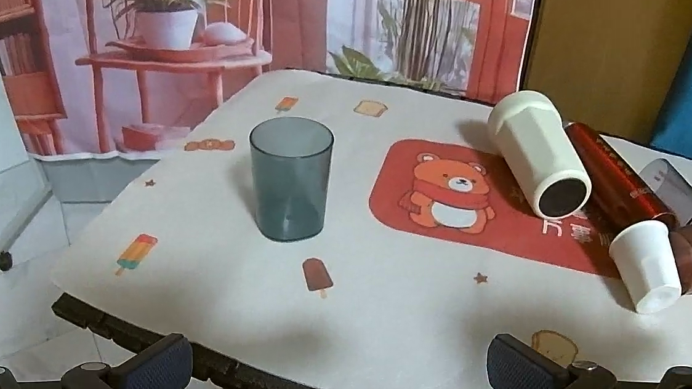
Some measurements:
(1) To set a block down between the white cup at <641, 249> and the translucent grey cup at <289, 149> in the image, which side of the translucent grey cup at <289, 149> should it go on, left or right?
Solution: Right.
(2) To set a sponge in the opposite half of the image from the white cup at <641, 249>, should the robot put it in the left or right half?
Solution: Left.
